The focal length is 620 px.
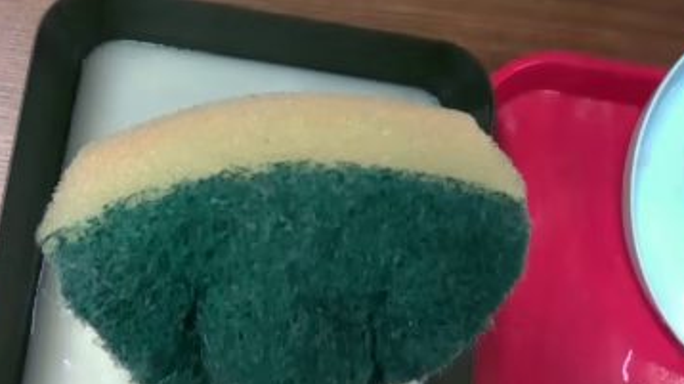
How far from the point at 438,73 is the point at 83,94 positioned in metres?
0.16

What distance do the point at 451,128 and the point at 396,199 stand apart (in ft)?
0.04

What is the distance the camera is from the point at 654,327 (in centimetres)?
29.8

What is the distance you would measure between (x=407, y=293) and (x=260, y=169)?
0.073ft

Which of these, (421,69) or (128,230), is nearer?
(128,230)

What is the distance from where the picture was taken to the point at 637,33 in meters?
0.32

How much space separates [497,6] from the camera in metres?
0.31

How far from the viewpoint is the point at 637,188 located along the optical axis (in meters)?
0.29

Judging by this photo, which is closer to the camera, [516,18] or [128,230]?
[128,230]

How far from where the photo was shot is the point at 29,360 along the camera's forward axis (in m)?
0.25

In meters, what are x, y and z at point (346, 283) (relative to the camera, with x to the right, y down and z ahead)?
(0.000, 0.010, 0.069)

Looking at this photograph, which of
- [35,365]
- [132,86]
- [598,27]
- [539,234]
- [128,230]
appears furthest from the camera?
[598,27]

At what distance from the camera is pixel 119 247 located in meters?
0.06

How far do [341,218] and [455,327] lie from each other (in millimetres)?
21

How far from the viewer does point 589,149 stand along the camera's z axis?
306 millimetres

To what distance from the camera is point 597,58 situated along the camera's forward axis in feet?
0.98

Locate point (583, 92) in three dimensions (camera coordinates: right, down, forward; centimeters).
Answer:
(11.7, -4.8, 30.7)

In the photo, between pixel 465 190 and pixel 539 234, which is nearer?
pixel 465 190

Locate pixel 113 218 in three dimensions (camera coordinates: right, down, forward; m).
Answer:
(-0.023, 0.003, 0.062)

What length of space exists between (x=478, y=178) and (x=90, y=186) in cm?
4.1

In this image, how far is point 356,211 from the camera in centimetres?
6.5

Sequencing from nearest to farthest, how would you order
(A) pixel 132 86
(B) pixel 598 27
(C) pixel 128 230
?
1. (C) pixel 128 230
2. (A) pixel 132 86
3. (B) pixel 598 27
